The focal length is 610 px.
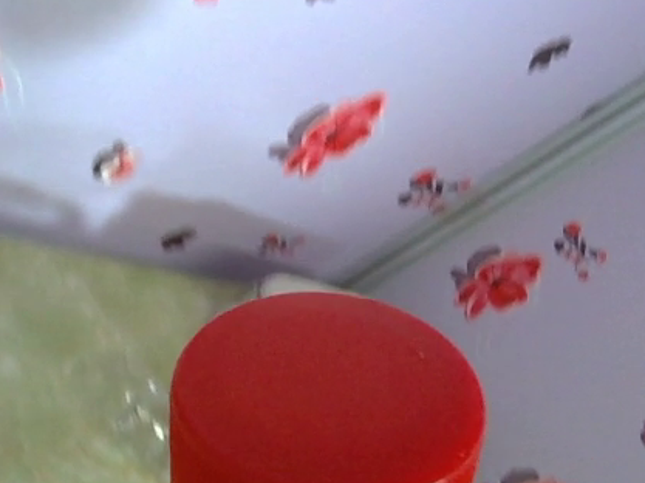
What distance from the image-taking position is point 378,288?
87.2 cm

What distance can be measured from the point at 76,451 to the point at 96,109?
0.26m

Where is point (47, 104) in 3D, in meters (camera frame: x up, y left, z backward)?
(0.098, 0.198, -0.435)

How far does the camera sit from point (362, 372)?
60mm

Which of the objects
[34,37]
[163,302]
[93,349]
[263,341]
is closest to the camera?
[263,341]

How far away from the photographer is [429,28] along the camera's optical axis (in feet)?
1.70

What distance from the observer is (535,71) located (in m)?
0.62

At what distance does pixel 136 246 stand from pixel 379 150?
10.68 inches

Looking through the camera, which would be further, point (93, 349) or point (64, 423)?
point (93, 349)

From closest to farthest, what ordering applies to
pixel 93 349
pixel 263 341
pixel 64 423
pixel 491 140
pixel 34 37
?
pixel 263 341
pixel 34 37
pixel 64 423
pixel 93 349
pixel 491 140

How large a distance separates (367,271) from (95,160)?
1.504 feet

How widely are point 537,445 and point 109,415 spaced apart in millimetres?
493

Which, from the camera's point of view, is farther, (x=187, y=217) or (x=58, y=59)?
(x=187, y=217)

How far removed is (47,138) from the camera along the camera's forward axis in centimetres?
46.2

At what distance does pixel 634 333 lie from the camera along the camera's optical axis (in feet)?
2.22

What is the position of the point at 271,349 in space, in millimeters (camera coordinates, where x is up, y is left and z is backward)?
(-11, 5, -62)

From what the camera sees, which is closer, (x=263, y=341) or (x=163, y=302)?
(x=263, y=341)

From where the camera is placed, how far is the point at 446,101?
0.61 metres

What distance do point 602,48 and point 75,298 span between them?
56.3 cm

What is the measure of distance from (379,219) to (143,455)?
414 mm

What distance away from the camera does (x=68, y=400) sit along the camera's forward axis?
0.46m

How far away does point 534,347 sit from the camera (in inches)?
28.85

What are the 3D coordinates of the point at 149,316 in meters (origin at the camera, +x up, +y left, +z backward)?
(-0.073, 0.168, -0.579)
